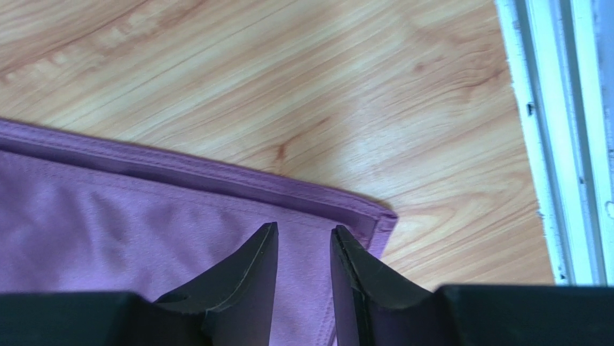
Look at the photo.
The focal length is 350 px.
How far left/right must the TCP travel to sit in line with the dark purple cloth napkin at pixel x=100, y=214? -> 95 millimetres to the left
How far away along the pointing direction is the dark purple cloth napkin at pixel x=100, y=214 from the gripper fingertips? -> 12 millimetres
